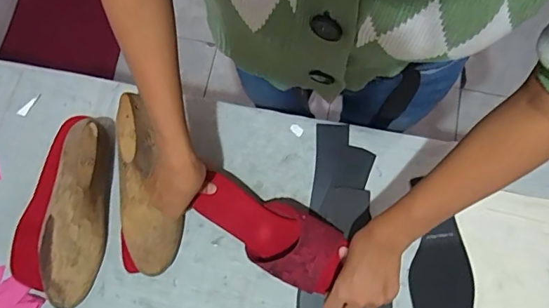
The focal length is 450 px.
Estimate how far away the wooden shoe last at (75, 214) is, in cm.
59.5
